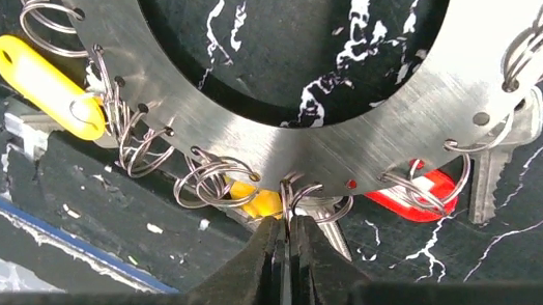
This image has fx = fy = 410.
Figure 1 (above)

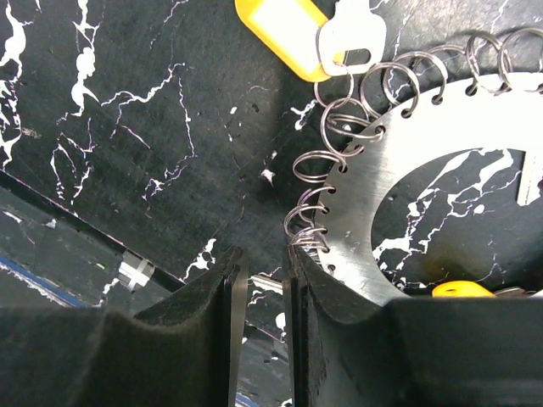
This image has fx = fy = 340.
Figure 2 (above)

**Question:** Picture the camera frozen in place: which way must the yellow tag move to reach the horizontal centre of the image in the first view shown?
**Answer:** right

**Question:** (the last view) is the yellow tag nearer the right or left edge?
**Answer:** right

